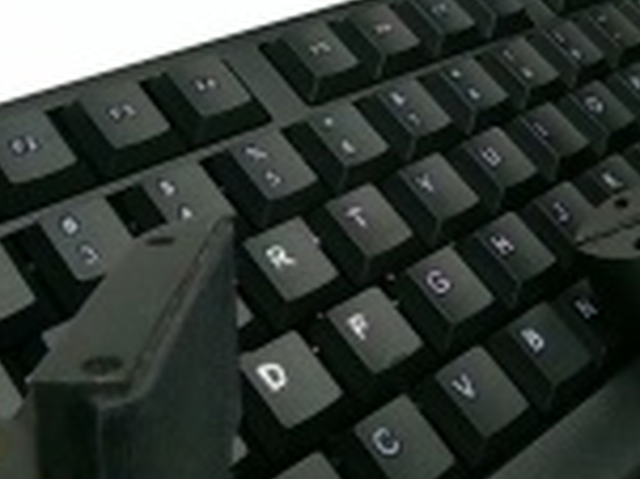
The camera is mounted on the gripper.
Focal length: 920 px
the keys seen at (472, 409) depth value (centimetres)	15.3
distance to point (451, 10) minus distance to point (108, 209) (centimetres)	5.7
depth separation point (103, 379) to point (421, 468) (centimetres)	7.7
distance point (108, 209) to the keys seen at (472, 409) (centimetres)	7.0
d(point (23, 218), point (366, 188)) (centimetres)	6.1
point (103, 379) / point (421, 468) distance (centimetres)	8.7
